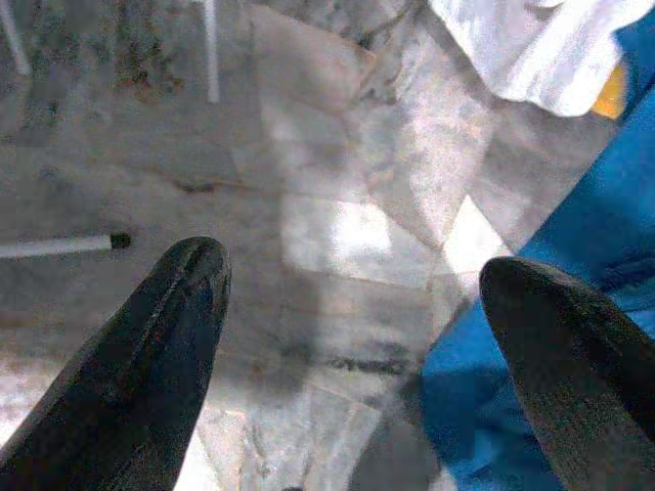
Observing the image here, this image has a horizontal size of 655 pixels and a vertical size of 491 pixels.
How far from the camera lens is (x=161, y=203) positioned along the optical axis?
2.622 feet

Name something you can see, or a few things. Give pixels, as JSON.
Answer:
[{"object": "white table leg", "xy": [61, 246]}]

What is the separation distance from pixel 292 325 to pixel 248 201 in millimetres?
260

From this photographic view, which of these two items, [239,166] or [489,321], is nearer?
[489,321]

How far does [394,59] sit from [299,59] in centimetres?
21.5

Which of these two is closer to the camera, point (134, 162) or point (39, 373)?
point (39, 373)

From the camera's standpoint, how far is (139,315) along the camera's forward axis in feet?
0.216

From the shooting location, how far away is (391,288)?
0.751 meters

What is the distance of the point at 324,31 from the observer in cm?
94.8

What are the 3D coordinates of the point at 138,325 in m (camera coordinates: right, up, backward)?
(-0.030, -0.012, -0.064)

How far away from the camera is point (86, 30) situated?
91.3cm

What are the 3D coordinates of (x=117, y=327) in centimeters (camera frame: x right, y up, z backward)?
(-3.3, -1.3, -6.4)

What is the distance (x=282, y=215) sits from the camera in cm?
79.2

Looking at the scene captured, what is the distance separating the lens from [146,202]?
2.625 ft

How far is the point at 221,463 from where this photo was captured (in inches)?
24.77

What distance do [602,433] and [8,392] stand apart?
0.816 meters

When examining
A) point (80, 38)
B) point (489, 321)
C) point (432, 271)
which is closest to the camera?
point (489, 321)

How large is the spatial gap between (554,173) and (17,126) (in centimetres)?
111.2
